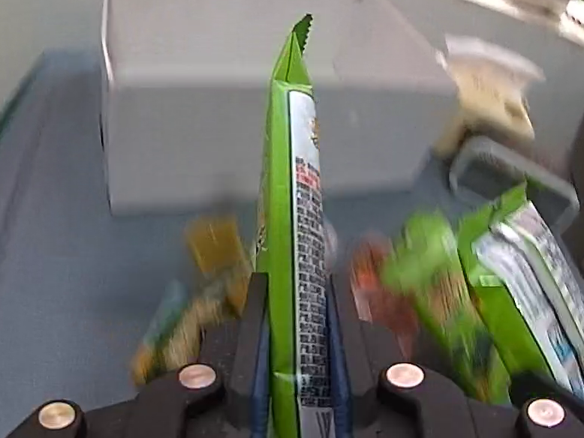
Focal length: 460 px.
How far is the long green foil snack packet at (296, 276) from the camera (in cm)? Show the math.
Real span ≈ 1.4 cm
Endpoints: (267, 278), (325, 275)
Span in pixels = √((325 - 267)² + (278 - 275)²) = 58 px
Distance = focal length × real span / span in pixels = 460 × 1.4 / 58 = 11.1 cm
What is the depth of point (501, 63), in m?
0.442
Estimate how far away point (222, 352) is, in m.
0.086
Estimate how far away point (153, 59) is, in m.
0.474
